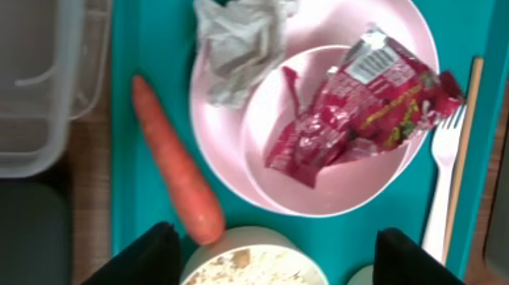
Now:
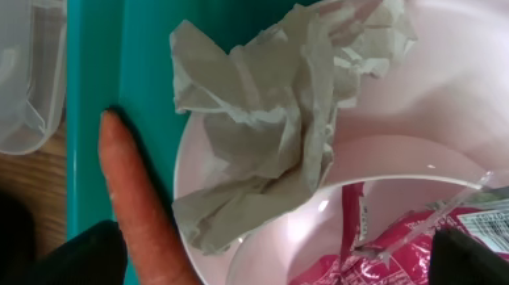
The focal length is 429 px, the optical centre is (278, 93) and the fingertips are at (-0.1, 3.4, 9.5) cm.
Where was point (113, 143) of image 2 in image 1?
[141, 92]
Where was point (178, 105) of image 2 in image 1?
[205, 36]
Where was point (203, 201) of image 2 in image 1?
[227, 74]
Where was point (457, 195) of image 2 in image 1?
[341, 57]
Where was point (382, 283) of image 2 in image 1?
[319, 126]
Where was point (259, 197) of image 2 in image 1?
[256, 66]
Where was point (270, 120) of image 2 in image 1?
[255, 29]
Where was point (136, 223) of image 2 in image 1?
[158, 132]
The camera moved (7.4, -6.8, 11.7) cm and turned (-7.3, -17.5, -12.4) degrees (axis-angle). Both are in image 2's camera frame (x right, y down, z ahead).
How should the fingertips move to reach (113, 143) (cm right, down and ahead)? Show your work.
Match in image 1: (141, 92)
Lens distortion: small
Corrected for the turn = (141, 92) rotated by (7.3, 17.5, 12.4) degrees = (284, 24)
Shift in x = 284 - 113 = 171 px
Pixels from centre = 284 - 278 = 6 px
Depth = (focal length * move right - pixels from centre * move ahead) / shift = (429 * 7.4 - 6 * 11.7) / 171 = (3174.6 - 70.2) / 171 = 3104.4 / 171 = 18.2 cm
Right of the camera = (x - centre x) * depth / focal length = (113 - 278) * 18.2 / 429 = -7.0 cm
Down from the camera = (y - centre y) * depth / focal length = (143 - 93) * 18.2 / 429 = 2.1 cm
Offset = (right, down, depth) - fingertips = (-7.0, 2.1, 18.2) - (-0.1, 3.4, 9.5) = (-6.9, -1.3, 8.7) cm
Between the fingers? no
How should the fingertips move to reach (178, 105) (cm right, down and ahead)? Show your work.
Match in image 1: (205, 36)
Lens distortion: small
Corrected for the turn = (205, 36) rotated by (7.3, 17.5, 12.4) degrees = (357, -21)
Shift in x = 357 - 178 = 179 px
Pixels from centre = 357 - 278 = 79 px
Depth = (focal length * move right - pixels from centre * move ahead) / shift = (429 * 7.4 - 79 * 11.7) / 179 = (3174.6 - 924.3) / 179 = 2250.3 / 179 = 12.6 cm
Right of the camera = (x - centre x) * depth / focal length = (178 - 278) * 12.6 / 429 = -2.9 cm
Down from the camera = (y - centre y) * depth / focal length = (105 - 93) * 12.6 / 429 = 0.4 cm
Offset = (right, down, depth) - fingertips = (-2.9, 0.4, 12.6) - (-0.1, 3.4, 9.5) = (-2.8, -3.0, 3.1) cm
Between the fingers? no
